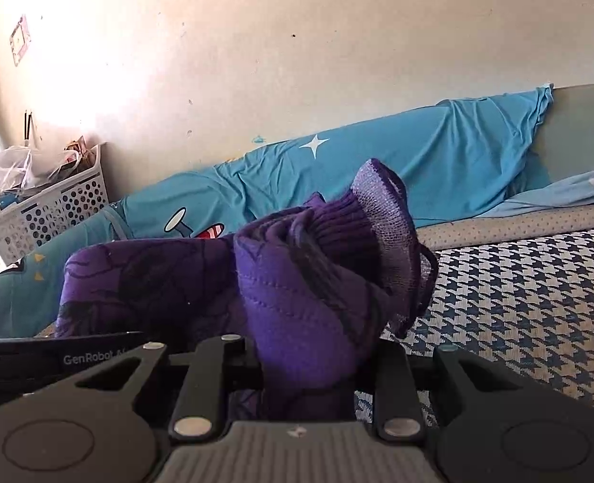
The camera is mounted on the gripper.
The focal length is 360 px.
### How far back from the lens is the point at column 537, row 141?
About 375 mm

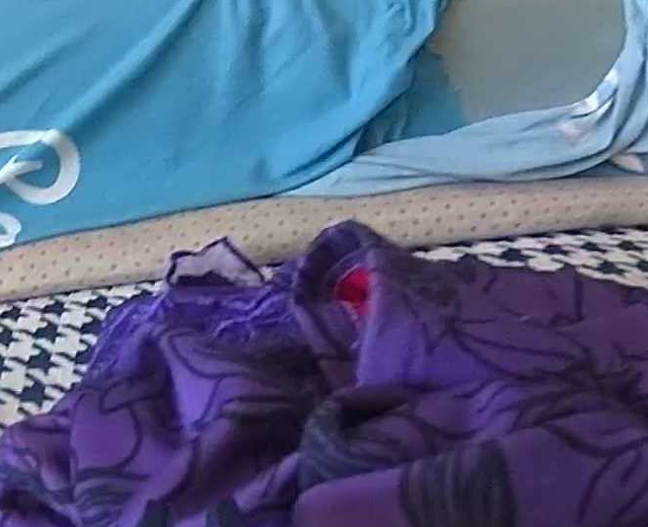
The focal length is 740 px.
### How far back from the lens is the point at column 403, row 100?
About 412 mm

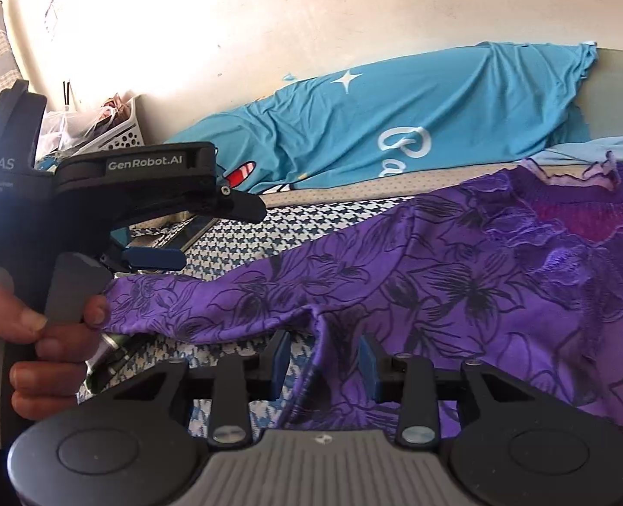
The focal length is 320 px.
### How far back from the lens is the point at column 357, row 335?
About 257 mm

